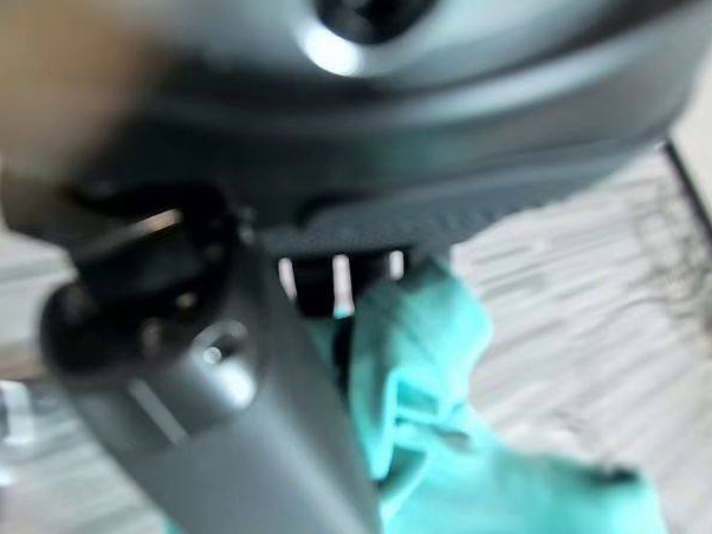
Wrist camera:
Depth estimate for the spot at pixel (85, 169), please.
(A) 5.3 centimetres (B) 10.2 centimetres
A
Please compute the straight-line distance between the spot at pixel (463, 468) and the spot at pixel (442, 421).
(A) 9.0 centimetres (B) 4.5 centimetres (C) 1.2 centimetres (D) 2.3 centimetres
D
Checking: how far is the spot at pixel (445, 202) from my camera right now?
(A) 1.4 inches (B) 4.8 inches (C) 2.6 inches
C
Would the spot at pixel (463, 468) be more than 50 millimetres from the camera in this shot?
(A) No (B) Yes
B
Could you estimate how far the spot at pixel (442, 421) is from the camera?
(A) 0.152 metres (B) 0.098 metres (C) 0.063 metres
B
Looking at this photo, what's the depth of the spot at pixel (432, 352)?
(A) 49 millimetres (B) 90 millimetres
B
